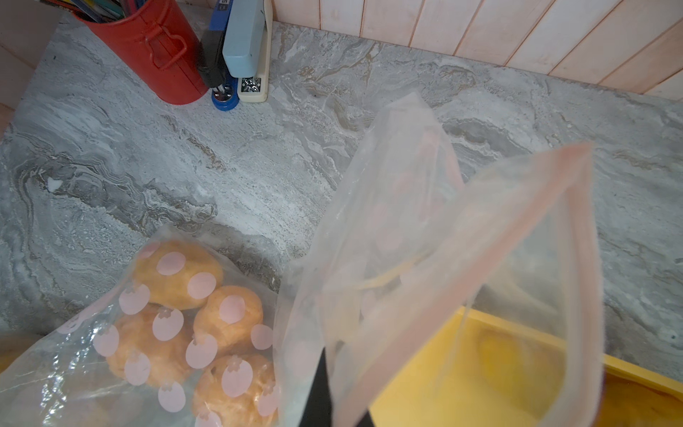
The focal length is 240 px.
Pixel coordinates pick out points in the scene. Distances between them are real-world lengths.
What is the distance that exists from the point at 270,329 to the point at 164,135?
284 mm

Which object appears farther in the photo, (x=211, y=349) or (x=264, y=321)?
(x=264, y=321)

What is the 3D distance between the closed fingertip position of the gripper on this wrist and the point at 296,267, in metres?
0.20

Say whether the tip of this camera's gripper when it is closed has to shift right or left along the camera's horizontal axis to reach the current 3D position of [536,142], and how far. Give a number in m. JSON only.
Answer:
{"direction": "right", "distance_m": 0.272}

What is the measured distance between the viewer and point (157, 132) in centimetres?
32.9

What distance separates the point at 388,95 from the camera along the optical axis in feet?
1.10

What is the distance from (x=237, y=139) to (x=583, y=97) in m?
0.48

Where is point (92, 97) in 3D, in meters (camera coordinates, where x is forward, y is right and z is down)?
(0.339, -0.344, -0.161)

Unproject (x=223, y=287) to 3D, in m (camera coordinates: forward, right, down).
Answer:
(0.239, -0.111, 0.065)

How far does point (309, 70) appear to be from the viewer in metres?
0.34

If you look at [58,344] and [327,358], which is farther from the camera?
[58,344]

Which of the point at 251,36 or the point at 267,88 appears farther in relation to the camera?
the point at 267,88

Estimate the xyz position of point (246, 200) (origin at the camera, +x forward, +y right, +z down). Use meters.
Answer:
(0.311, -0.115, -0.022)

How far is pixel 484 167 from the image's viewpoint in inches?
12.45

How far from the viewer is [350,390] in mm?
69

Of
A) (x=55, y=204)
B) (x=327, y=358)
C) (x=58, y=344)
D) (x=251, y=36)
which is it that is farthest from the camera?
(x=55, y=204)

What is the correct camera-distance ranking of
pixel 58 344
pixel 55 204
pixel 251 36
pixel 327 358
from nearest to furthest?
pixel 327 358, pixel 58 344, pixel 251 36, pixel 55 204

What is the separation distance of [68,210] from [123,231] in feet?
0.27

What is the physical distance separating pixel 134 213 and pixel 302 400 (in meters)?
0.30

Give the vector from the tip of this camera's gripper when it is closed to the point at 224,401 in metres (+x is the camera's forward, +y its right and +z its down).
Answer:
(0.109, -0.094, 0.096)

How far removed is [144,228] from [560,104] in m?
0.58

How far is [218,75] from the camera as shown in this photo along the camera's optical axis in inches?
11.57

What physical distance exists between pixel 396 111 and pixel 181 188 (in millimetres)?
304

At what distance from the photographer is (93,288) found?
11.57 inches

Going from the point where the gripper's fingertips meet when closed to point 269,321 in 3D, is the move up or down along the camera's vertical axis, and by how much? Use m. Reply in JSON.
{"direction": "down", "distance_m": 0.052}

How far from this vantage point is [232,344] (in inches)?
8.66

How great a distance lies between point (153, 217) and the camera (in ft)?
1.01
